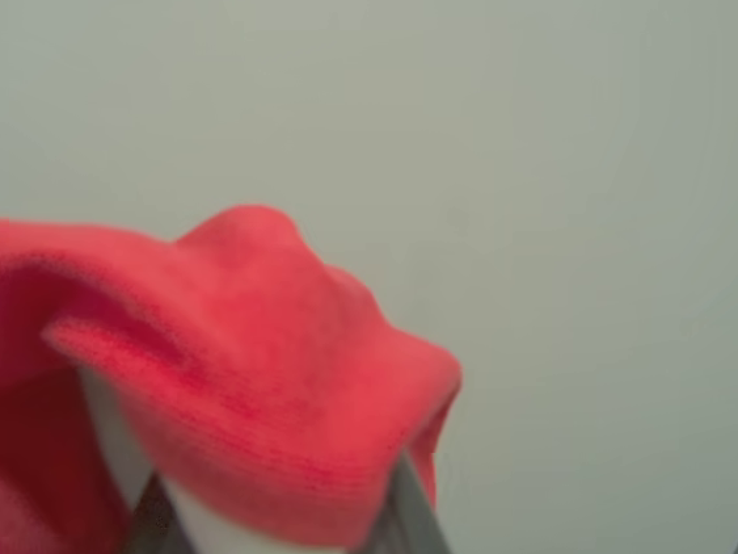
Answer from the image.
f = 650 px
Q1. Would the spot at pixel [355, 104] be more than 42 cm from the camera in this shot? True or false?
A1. True

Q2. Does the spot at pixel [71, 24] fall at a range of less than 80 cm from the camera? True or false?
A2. True

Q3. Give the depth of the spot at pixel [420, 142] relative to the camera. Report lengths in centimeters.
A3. About 54.9 cm

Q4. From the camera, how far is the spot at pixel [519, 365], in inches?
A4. About 24.1 in

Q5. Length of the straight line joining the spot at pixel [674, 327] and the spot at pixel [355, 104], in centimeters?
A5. About 32.4 cm

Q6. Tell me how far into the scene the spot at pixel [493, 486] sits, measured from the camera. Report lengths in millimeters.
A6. About 654 mm

